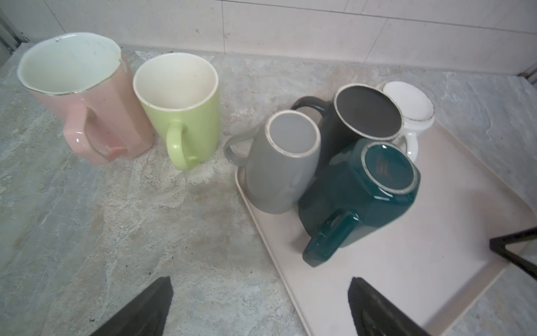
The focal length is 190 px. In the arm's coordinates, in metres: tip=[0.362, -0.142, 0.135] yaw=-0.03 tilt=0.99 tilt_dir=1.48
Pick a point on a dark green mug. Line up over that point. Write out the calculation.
Dark green mug: pixel (362, 191)
Spot straight below the gripper: (245, 292)
Gap right in the image ≈ 0.086 m
Gap up in the image ≈ 0.063 m
Image right, in the arm's axes = (cos(yaw), sin(yaw)) = (cos(-0.03), sin(-0.03)) = (1.000, -0.030)
Image up, in the arm's axes = (-sin(yaw), cos(yaw)) = (0.030, 1.000)
Move = gap right × image right + gap up × image up = 0.086 × (1.000, -0.030) + 0.063 × (0.030, 1.000) = (0.088, 0.060) m
New position = tip + move = (0.362, -0.142) + (0.088, 0.060) = (0.450, -0.082) m
Distance to move = √(0.088² + 0.060²) = 0.107 m
Lined up before moving (within 0.02 m)? 0.107 ≥ 0.02, so no
